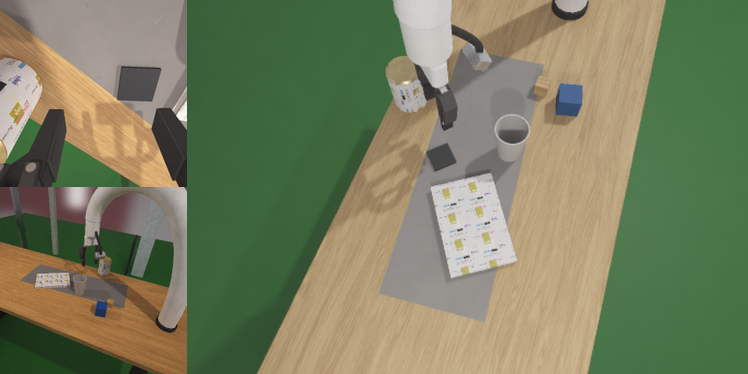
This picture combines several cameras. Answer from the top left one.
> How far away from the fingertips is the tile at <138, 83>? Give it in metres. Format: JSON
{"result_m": 0.106}
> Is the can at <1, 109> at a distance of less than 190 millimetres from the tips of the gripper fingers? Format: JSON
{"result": true}
